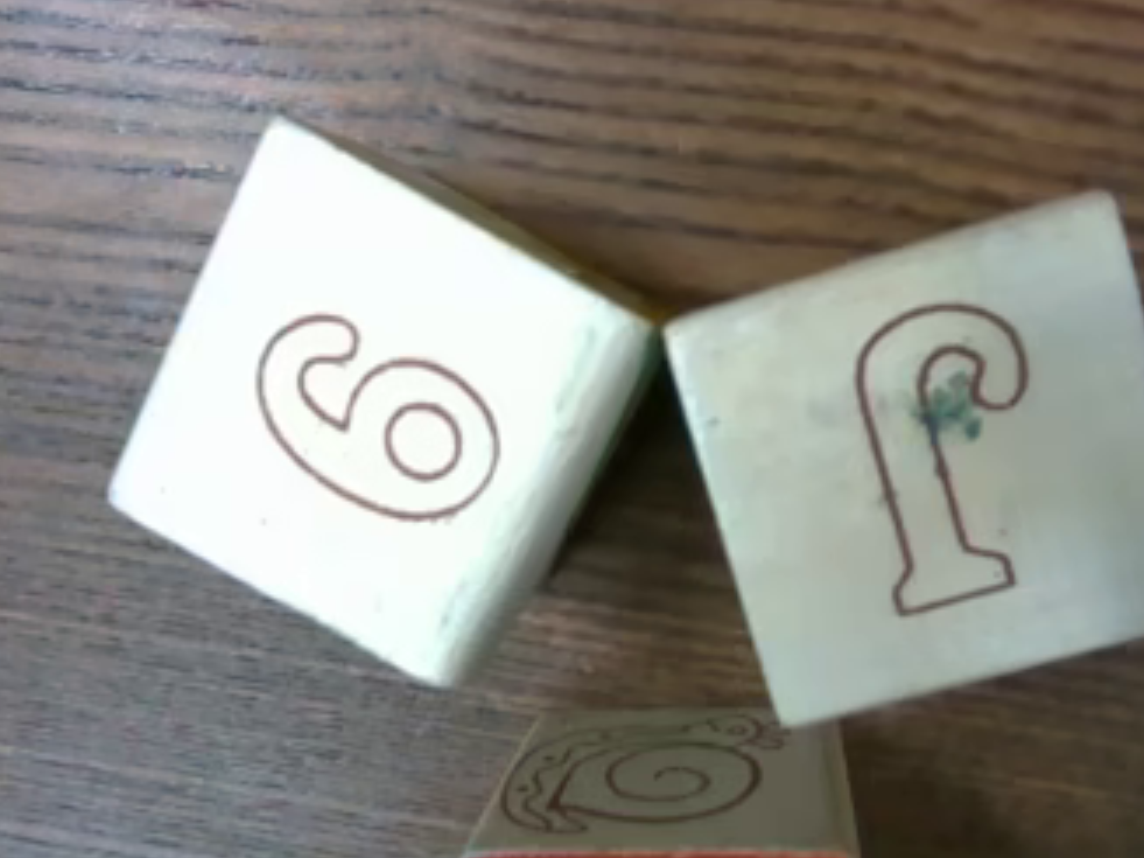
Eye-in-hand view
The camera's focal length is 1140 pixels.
estimated width of the numbered block @ (404, 369) ... 3.0 centimeters
the numbered block @ (404, 369) camera depth ... 7.7 centimeters
